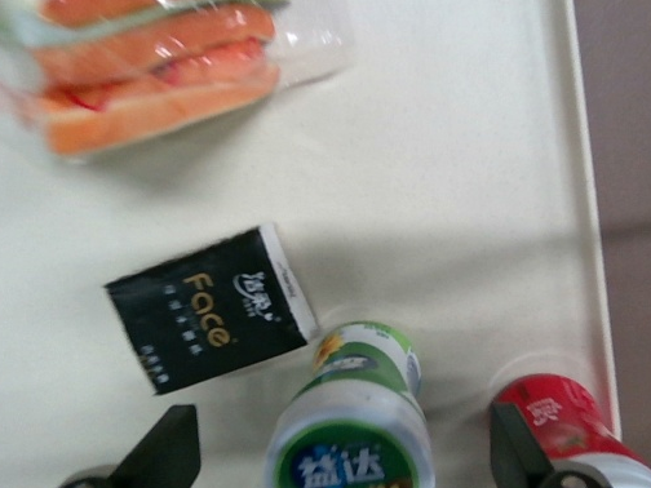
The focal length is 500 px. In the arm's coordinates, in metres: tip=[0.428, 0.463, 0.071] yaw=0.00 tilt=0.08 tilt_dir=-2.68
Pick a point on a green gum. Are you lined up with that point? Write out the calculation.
Green gum: pixel (351, 437)
Going straight down, the gripper lands at: (349, 409)
Error right in the picture ≈ 0.001 m
Error up in the picture ≈ -0.004 m
Picture right, in the arm's axes = (cos(yaw), sin(yaw)) = (cos(0.00), sin(0.00)) = (1.000, 0.000)
Picture up, in the arm's axes = (-sin(yaw), cos(yaw)) = (0.000, 1.000)
Move = error right × picture right + error up × picture up = 0.001 × (1.000, 0.000) + (-0.004) × (0.000, 1.000) = (0.001, -0.004) m
New position = tip + move = (0.428, 0.463) + (0.001, -0.004) = (0.429, 0.459) m
Distance to move = √(0.001² + (-0.004)²) = 0.004 m
Lined up (within 0.02 m)? 0.004 < 0.02, so yes
